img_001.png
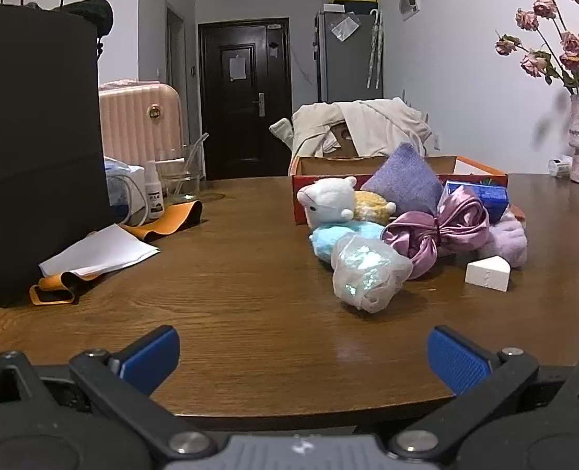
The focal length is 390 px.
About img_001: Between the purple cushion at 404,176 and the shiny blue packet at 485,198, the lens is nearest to the shiny blue packet.
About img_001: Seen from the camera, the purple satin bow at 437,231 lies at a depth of fifteen inches.
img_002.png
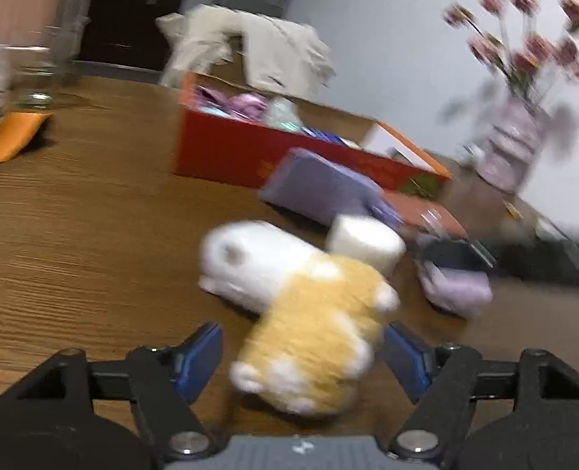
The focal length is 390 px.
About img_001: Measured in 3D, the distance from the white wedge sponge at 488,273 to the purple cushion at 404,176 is seven inches.
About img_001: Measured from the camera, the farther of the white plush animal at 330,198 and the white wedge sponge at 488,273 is the white plush animal.
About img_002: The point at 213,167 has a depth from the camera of fifteen inches.
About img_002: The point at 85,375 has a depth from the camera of three inches.
